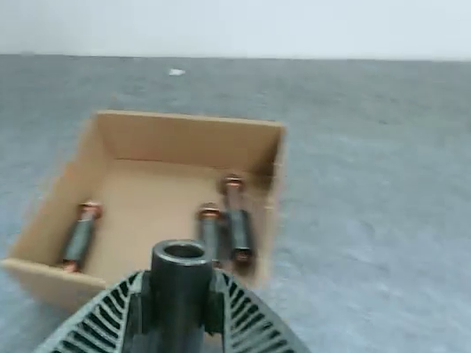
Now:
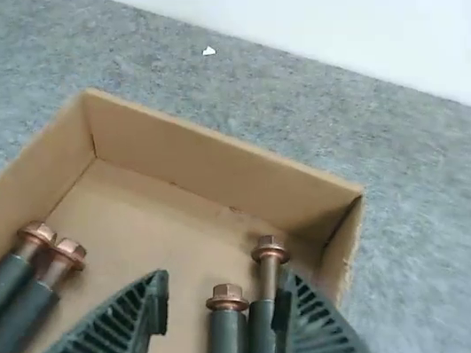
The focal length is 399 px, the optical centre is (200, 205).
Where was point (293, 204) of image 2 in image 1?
[241, 149]
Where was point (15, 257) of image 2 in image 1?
[81, 221]
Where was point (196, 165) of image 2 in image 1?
[176, 142]
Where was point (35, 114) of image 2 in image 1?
[67, 143]
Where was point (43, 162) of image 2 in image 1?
[82, 162]
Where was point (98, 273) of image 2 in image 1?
[131, 222]
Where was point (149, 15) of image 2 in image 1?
[128, 59]
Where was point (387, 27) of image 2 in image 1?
[290, 21]
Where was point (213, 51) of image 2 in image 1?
[180, 71]
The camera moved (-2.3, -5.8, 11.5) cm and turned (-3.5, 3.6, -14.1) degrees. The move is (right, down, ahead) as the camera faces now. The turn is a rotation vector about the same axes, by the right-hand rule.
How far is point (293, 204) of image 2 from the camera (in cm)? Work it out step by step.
In image 1: (241, 149)
Lens distortion: small
Corrected for the turn = (241, 149) rotated by (3.5, -3.6, 14.1) degrees = (232, 133)
Disparity in y = 133 - 204 = -71 px
Pixels from centre = 133 - 205 = -72 px
Depth = (focal length · move down - pixels from centre · move ahead) / disparity = (399 · (-5.8) - (-72) · 11.5) / (-71) = (-2314.2 - (-828)) / (-71) = -1486.2 / (-71) = 20.9 cm
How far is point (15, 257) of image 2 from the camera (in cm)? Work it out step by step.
In image 1: (81, 221)
Lens distortion: small
Corrected for the turn = (81, 221) rotated by (3.5, -3.6, 14.1) degrees = (56, 164)
Disparity in y = 164 - 257 = -93 px
Pixels from centre = 164 - 205 = -41 px
Depth = (focal length · move down - pixels from centre · move ahead) / disparity = (399 · (-5.8) - (-41) · 11.5) / (-93) = (-2314.2 - (-471.5)) / (-93) = -1842.7 / (-93) = 19.8 cm
